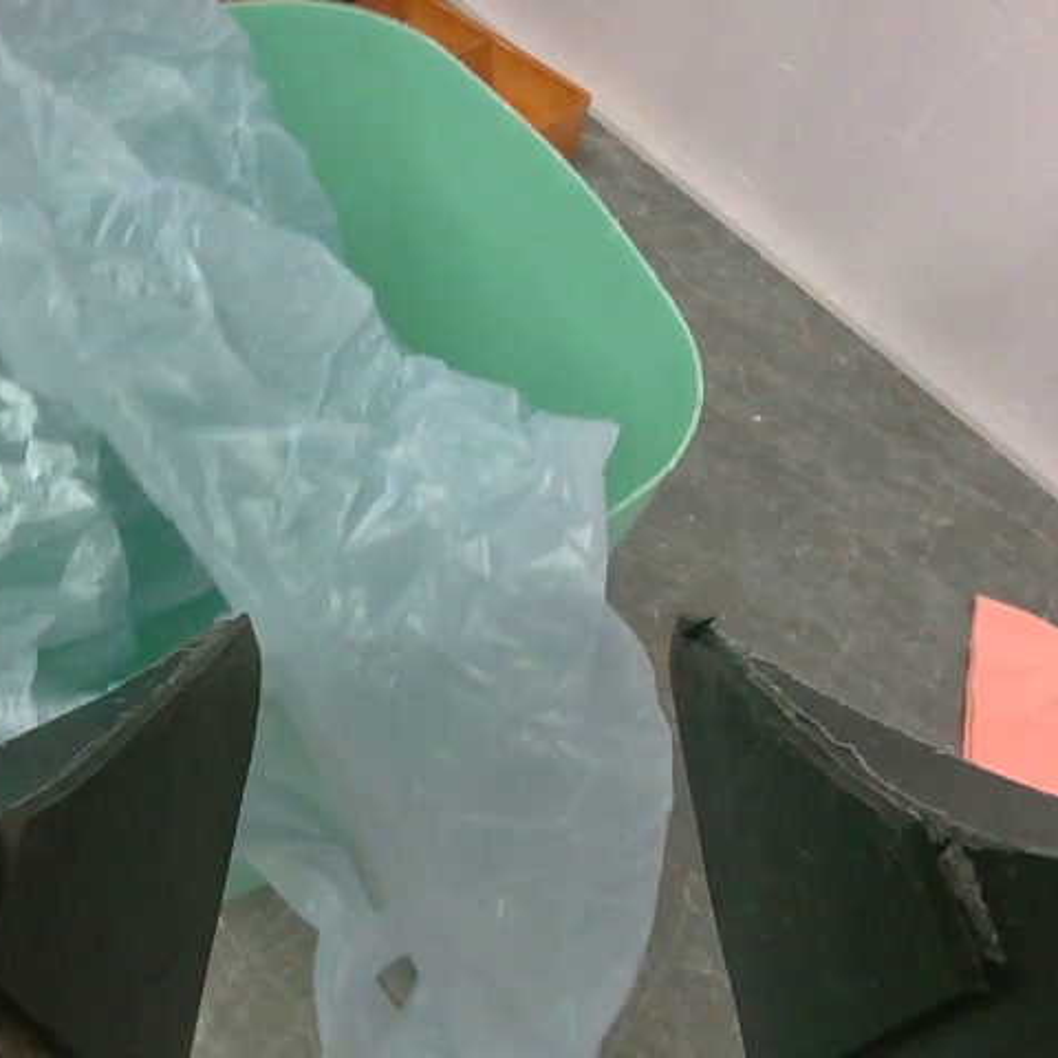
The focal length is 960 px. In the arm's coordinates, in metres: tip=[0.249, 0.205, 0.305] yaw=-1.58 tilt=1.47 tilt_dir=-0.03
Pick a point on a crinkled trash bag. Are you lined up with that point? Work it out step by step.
Crinkled trash bag: at (71, 384)
Going straight down, the gripper lands at: (449, 675)
Error right in the image ≈ -0.075 m
Error up in the image ≈ 0.056 m
Image right, in the arm's axes = (cos(yaw), sin(yaw)) = (cos(-1.58), sin(-1.58)) = (-0.009, -1.000)
Image up, in the arm's axes = (-sin(yaw), cos(yaw)) = (1.000, -0.009)
Move = error right × image right + error up × image up = -0.075 × (-0.009, -1.000) + 0.056 × (1.000, -0.009) = (0.057, 0.074) m
New position = tip + move = (0.249, 0.205) + (0.057, 0.074) = (0.306, 0.279) m
Distance to move = √(0.057² + 0.074²) = 0.093 m
Lined up (within 0.02 m)? 0.093 ≥ 0.02, so no
